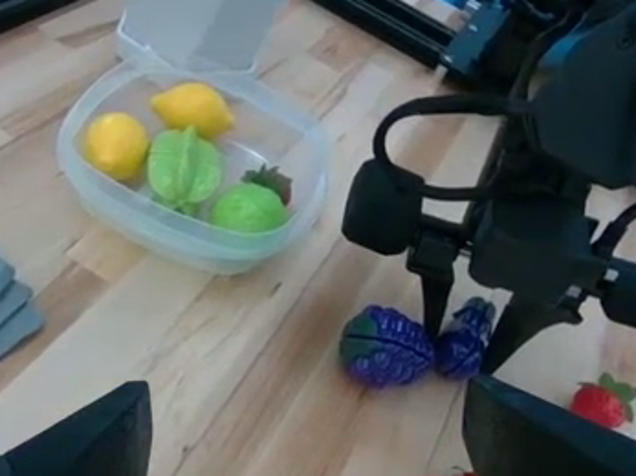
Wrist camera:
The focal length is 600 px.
Prompt: Along the approach axis only, how far from the fingertips to the translucent whitish tupperware at pixel (277,140)? Report lengths in cm.
Response: Around 42.2 cm forward.

